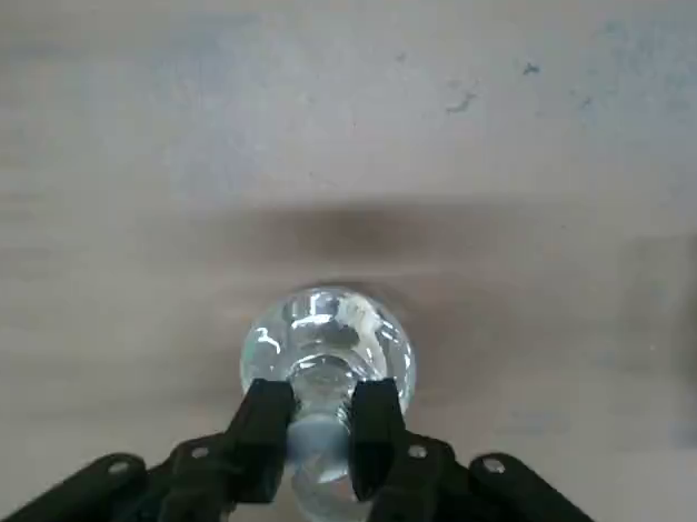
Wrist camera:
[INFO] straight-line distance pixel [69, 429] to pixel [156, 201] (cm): 14.4
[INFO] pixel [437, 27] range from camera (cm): 20.1
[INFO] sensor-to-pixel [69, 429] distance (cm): 24.4
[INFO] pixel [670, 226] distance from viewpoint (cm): 22.0
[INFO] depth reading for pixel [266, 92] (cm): 20.7
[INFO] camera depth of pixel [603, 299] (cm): 22.8
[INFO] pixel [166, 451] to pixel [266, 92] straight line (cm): 20.7
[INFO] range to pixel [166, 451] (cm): 24.7
